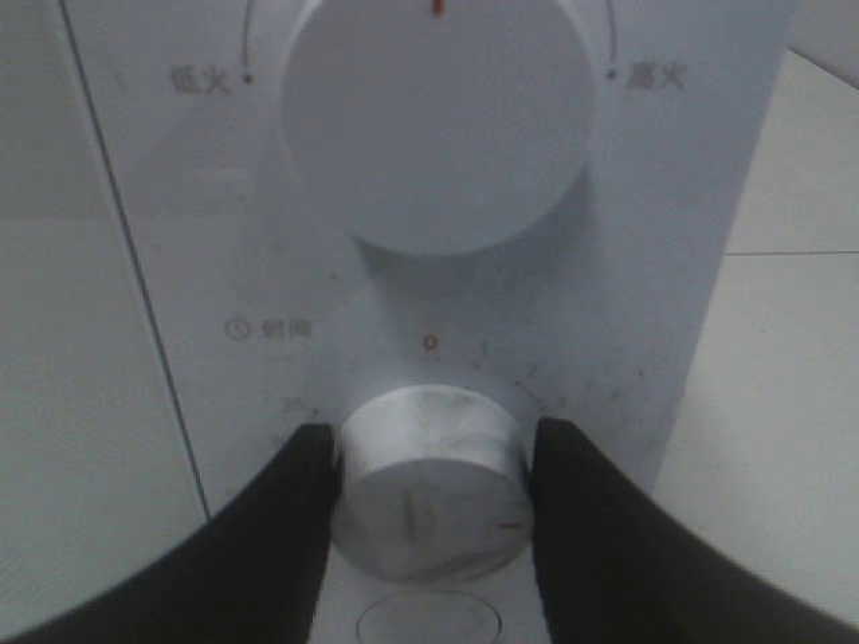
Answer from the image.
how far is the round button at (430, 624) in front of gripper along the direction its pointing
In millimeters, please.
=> ~19 mm
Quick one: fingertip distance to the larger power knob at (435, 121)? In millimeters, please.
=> ~64 mm
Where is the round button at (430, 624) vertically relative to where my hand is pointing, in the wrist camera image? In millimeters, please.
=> 56 mm down
